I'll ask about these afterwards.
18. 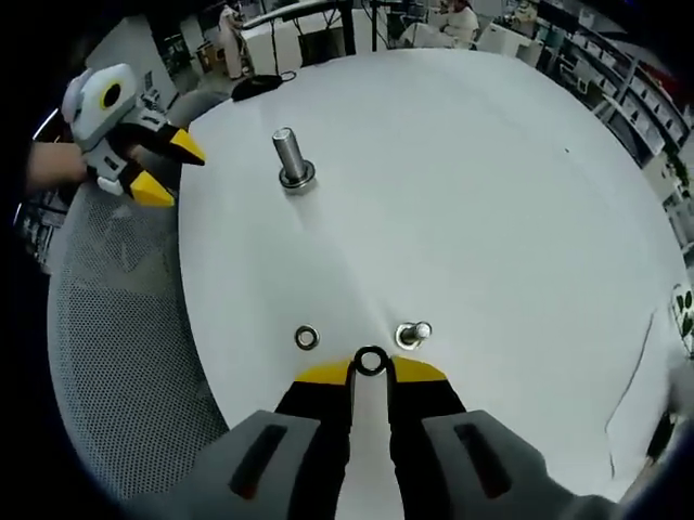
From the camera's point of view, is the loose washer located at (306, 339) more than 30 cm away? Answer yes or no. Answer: no
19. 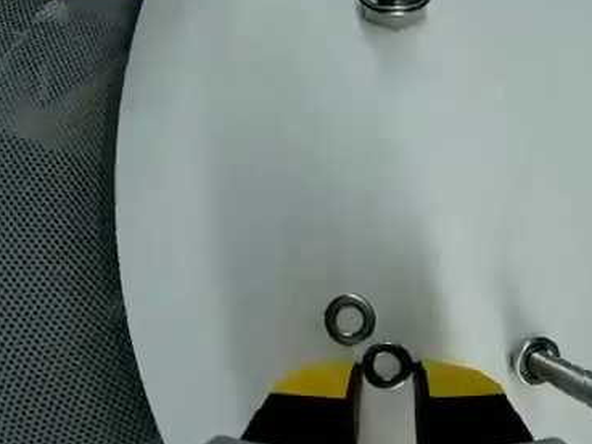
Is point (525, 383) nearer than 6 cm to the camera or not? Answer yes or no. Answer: no
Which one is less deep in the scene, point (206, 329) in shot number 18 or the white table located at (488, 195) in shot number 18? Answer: That would be point (206, 329) in shot number 18.
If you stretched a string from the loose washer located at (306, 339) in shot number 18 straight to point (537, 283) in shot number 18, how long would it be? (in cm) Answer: ~21.1 cm
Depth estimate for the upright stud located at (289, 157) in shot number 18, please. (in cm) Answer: 18.0 cm or so.
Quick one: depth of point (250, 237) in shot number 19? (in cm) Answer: Roughly 14.3 cm from the viewpoint.
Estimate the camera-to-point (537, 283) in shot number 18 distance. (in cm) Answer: I'd estimate 16.9 cm.
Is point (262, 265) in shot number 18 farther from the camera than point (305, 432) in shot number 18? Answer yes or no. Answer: yes
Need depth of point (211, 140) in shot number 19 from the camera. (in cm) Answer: About 15.6 cm.
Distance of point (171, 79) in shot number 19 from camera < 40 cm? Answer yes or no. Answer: yes
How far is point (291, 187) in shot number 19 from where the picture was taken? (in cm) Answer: 14.1 cm or so.
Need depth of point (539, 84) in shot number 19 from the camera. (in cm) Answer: 12.1 cm.
